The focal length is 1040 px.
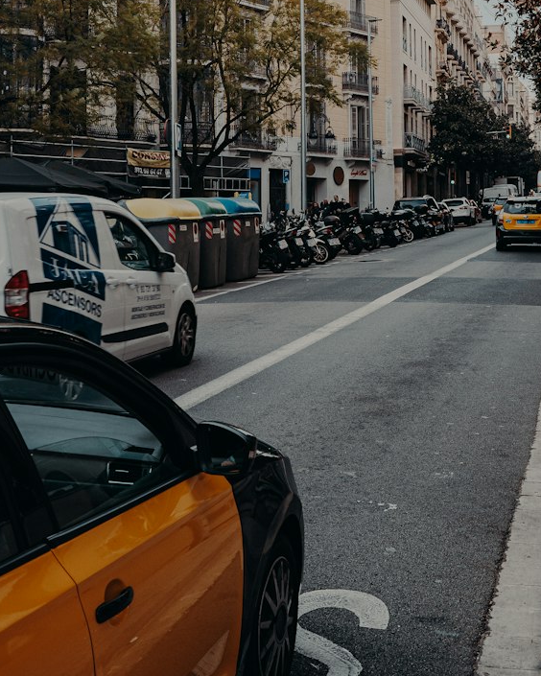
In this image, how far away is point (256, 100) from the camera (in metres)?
33.1

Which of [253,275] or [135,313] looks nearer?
[135,313]

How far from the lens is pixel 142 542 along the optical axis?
2.59m

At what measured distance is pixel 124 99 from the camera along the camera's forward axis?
31331mm

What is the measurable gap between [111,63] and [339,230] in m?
7.99

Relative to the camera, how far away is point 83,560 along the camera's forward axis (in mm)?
2366

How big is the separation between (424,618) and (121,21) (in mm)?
27214

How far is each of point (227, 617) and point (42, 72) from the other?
25899mm

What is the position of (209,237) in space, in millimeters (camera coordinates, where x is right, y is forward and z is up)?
(-1114, 19088, 1849)

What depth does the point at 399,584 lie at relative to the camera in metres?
4.73

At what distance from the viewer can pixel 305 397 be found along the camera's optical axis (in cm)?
887

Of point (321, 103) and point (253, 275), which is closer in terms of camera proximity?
point (253, 275)

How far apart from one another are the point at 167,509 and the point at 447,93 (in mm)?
71216

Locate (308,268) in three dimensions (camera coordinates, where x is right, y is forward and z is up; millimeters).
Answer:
(900, 24679, 1643)

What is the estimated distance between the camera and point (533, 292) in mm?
17849

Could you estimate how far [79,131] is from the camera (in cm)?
3135

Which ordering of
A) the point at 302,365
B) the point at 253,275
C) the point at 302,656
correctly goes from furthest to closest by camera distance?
the point at 253,275
the point at 302,365
the point at 302,656

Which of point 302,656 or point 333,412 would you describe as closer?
point 302,656

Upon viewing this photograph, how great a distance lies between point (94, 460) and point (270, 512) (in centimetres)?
79

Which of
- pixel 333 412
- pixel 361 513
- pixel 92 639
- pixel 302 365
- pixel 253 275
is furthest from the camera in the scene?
pixel 253 275

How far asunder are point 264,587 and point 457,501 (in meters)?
2.81

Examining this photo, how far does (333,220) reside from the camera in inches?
1183

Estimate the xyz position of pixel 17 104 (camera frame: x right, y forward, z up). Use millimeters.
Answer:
(-6422, 26514, 5931)
